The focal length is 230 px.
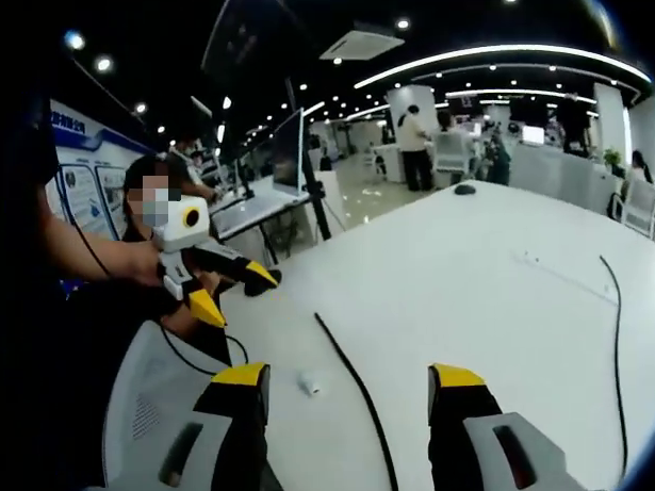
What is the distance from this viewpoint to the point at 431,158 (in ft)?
10.00

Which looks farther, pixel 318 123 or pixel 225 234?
pixel 318 123

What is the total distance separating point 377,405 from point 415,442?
7.0 centimetres

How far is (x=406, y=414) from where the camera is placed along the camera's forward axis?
19.1 cm

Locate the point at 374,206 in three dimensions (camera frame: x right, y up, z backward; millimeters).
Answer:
(689, 589, -3260)

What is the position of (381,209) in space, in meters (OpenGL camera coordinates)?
(0.756, 0.512, -3.069)

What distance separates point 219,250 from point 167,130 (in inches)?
154.79

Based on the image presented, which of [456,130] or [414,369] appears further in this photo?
[456,130]

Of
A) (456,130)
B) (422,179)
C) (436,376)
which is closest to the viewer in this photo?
(436,376)

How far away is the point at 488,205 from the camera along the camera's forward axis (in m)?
0.64

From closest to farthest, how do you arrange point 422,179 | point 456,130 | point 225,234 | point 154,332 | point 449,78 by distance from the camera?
1. point 154,332
2. point 225,234
3. point 456,130
4. point 422,179
5. point 449,78

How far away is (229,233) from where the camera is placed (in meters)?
0.54

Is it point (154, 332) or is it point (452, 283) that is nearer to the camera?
point (154, 332)

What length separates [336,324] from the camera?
0.36 m

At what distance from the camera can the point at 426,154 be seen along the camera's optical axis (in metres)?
3.07

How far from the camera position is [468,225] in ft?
1.81

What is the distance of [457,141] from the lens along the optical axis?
2314mm

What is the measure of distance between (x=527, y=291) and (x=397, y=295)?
0.838 ft

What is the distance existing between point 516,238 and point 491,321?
31.6cm

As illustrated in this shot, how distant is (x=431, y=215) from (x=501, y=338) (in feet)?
1.64

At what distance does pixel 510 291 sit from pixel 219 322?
44.8 cm

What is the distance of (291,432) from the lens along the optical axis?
20.1cm

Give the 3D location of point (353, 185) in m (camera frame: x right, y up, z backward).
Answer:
(0.517, 1.232, -4.514)
